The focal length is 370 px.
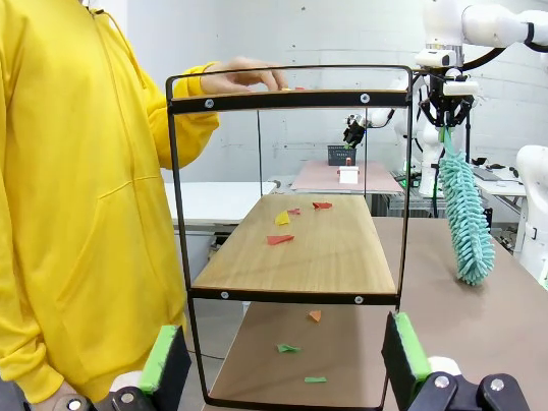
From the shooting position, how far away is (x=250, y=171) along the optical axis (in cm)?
371.0

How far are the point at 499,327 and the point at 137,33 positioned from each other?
7.035 feet

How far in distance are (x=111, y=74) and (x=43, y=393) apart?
1.464ft

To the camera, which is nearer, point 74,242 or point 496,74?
point 74,242

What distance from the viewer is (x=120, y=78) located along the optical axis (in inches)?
20.03

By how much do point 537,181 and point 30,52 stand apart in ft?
3.724

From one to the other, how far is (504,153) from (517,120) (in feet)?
1.276

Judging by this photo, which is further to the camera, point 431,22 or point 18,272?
point 431,22

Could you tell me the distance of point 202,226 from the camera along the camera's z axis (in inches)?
46.55

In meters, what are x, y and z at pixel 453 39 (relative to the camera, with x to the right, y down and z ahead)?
(0.392, -0.362, 0.679)

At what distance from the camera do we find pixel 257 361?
47.3cm

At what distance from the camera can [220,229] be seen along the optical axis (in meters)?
1.157

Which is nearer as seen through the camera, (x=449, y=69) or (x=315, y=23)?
(x=449, y=69)

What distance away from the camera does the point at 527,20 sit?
2.004 ft

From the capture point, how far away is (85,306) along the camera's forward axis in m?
0.422

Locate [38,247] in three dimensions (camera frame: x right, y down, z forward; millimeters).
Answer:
(-280, 49, 375)

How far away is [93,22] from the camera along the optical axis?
46.5 cm
